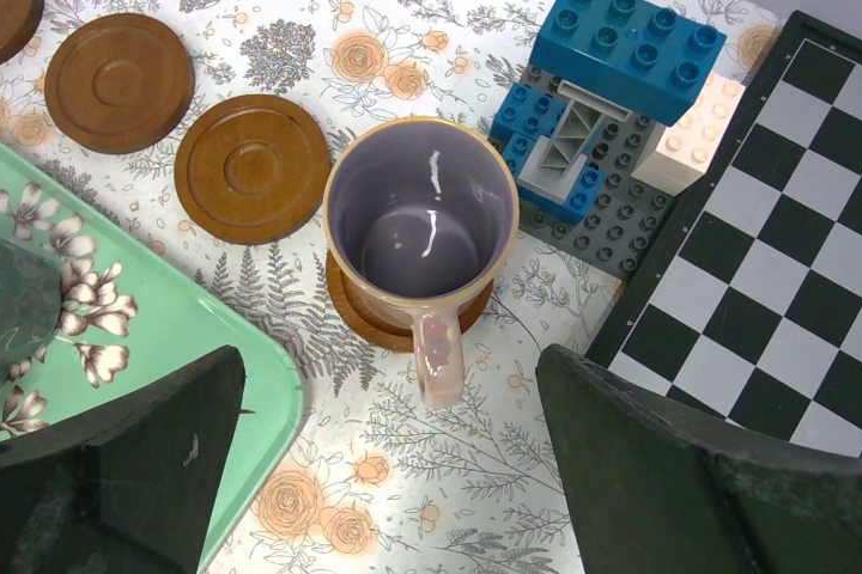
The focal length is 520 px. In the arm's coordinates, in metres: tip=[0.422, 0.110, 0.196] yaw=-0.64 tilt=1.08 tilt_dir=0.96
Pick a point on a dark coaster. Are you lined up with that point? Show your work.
Dark coaster: at (121, 68)
Spot straight below the gripper: (410, 382)
Offset right in the image ≈ -0.213 m
Offset up in the image ≈ 0.231 m
Image right, in the arm's axes = (cos(yaw), sin(yaw)) = (cos(-0.64), sin(-0.64)) = (0.802, -0.597)
Image up, in the arm's axes = (-sin(yaw), cos(yaw)) = (0.597, 0.802)
Move = offset right × image right + offset up × image up = -0.213 × (0.802, -0.597) + 0.231 × (0.597, 0.802) = (-0.033, 0.312) m
Goal = tip + move = (0.422, 0.110) + (-0.033, 0.312) = (0.389, 0.422) m
Distance to move = √((-0.033)² + 0.312²) = 0.314 m
Lined up (within 0.02 m)? 0.314 ≥ 0.02, so no
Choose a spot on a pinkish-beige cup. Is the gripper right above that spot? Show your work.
Pinkish-beige cup: at (420, 196)
Spot straight below the gripper: (410, 382)
Offset right in the image ≈ 0.008 m
Offset up in the image ≈ 0.110 m
Image right, in the arm's axes = (cos(yaw), sin(yaw)) = (cos(-0.64), sin(-0.64)) = (0.802, -0.597)
Image up, in the arm's axes = (-sin(yaw), cos(yaw)) = (0.597, 0.802)
Move = offset right × image right + offset up × image up = 0.008 × (0.802, -0.597) + 0.110 × (0.597, 0.802) = (0.072, 0.083) m
Goal = tip + move = (0.422, 0.110) + (0.072, 0.083) = (0.494, 0.193) m
Distance to move = √(0.072² + 0.083²) = 0.110 m
Lined up (within 0.02 m)? 0.110 ≥ 0.02, so no
